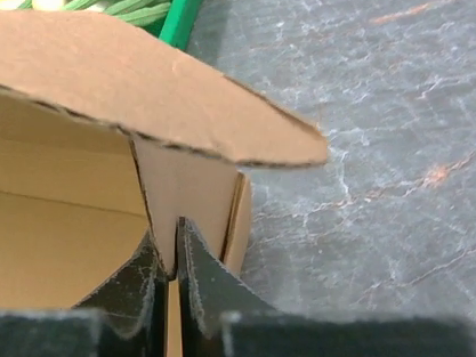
Q: Sideways, where's the paper box at [3, 151] compared to the fingertips in mm?
A: Left: 117 mm.
Q: What forward distance along the gripper's pointing direction separates the fingertips from the paper box at [3, 151] in mm?
A: 130 mm.
